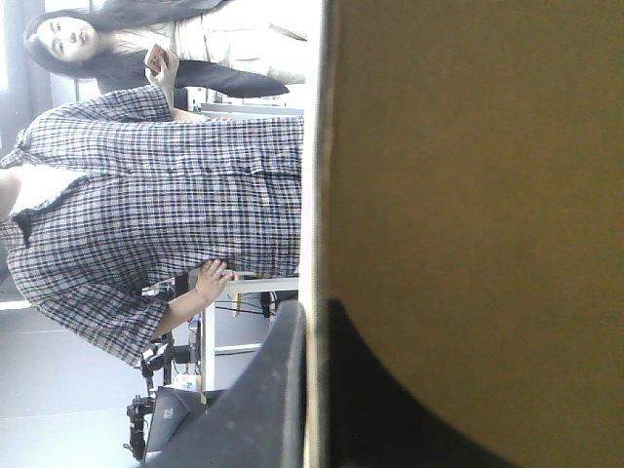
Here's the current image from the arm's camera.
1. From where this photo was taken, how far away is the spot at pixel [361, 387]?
8 centimeters
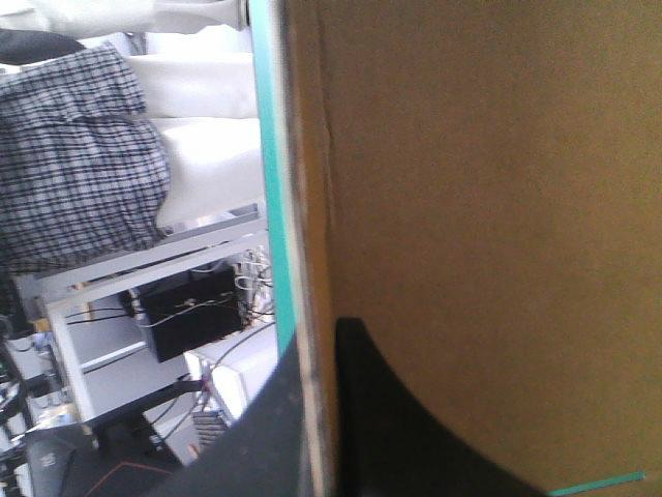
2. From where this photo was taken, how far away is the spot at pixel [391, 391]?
8 centimeters
